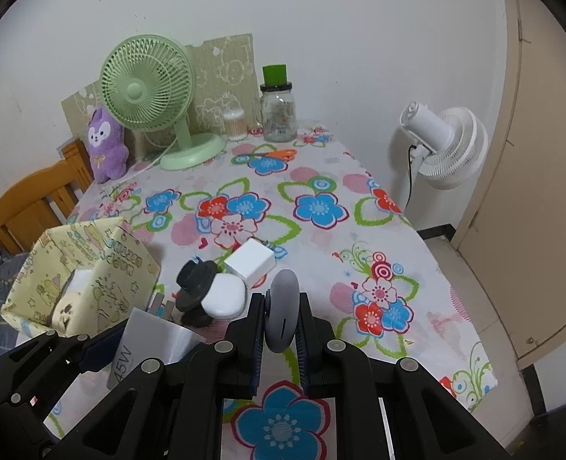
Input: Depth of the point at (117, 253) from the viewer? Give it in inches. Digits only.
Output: 7.8
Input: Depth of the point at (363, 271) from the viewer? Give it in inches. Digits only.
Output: 10.4
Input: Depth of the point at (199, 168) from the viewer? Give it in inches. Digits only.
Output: 18.9
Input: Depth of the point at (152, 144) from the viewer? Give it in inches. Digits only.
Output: 23.3
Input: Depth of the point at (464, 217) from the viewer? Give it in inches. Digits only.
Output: 40.7
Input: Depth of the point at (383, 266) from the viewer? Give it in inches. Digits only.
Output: 10.5
